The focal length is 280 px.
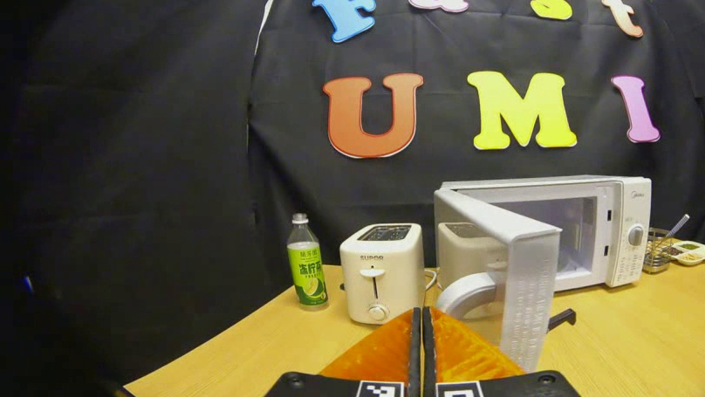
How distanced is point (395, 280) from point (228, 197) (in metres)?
0.661

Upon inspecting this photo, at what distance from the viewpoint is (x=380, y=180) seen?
0.825 meters

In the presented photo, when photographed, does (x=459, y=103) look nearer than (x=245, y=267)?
Yes

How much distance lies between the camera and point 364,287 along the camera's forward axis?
15.82 inches

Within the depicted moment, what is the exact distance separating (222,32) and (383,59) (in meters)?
0.608

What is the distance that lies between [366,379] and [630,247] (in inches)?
20.38

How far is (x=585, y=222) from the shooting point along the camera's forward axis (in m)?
0.382

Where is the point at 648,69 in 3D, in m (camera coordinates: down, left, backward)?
(-0.577, -1.083, -0.481)

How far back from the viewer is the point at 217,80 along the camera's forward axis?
78.0cm

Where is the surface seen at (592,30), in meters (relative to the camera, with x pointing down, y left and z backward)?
(-0.742, -0.846, -0.562)

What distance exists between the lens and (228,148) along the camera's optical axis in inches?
33.22

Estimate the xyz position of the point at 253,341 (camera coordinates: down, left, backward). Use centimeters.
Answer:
(25.0, 17.3, -36.9)

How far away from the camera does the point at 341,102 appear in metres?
0.854

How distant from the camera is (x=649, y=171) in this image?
52.8 centimetres

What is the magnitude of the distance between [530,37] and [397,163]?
702mm

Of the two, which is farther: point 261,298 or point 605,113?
point 261,298

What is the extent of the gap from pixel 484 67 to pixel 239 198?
36.64 inches

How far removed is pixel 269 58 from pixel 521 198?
1.013 m

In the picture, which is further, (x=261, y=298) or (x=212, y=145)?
(x=261, y=298)

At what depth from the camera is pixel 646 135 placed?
50.7 cm

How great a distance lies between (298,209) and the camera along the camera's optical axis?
918 millimetres
